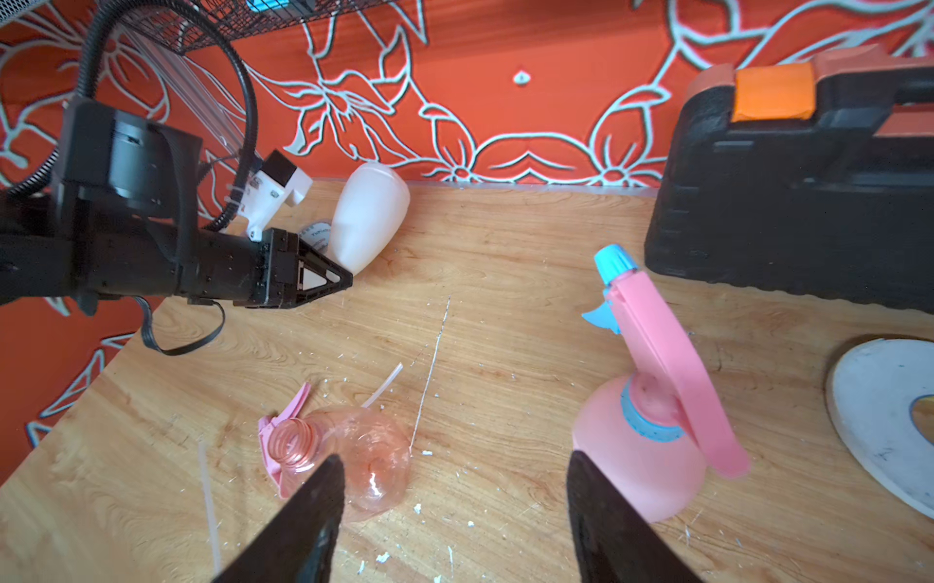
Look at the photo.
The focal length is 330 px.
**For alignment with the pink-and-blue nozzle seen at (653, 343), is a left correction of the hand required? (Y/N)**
N

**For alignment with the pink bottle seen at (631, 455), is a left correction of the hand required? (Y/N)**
N

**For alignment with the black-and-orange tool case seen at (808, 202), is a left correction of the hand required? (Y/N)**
N

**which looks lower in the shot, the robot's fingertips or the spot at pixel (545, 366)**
the robot's fingertips

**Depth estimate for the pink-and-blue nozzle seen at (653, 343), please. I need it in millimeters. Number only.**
131

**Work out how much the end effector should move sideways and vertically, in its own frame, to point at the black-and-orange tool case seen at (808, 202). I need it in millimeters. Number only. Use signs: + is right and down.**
(230, -37)

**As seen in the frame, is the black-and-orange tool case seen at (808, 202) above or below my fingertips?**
above

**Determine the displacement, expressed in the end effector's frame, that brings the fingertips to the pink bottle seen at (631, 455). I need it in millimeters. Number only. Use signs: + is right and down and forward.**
(95, 71, 60)

